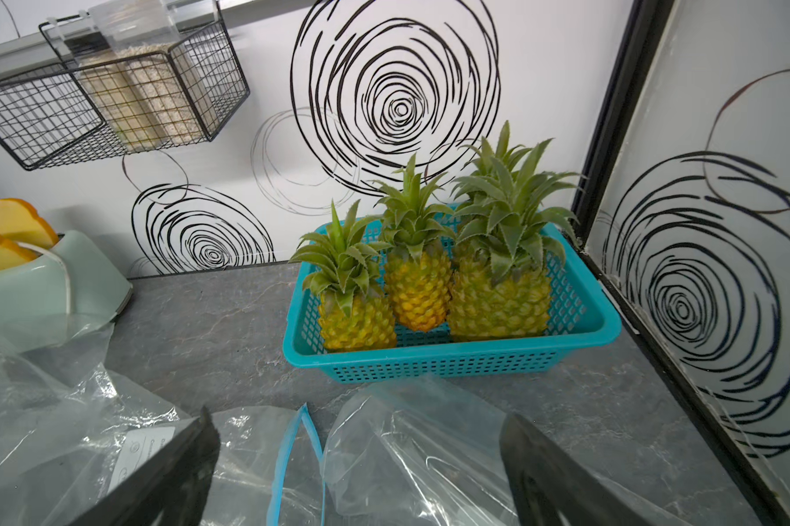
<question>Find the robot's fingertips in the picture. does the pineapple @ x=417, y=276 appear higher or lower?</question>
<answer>higher</answer>
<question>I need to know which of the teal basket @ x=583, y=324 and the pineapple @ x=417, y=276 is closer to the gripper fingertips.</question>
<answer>the pineapple</answer>
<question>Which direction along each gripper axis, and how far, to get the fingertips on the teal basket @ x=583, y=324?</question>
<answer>right: 9.4 inches, then down: 4.3 inches, then forward: 7.7 inches</answer>
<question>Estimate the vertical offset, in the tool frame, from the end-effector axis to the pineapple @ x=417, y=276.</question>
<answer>down: 3.7 inches</answer>
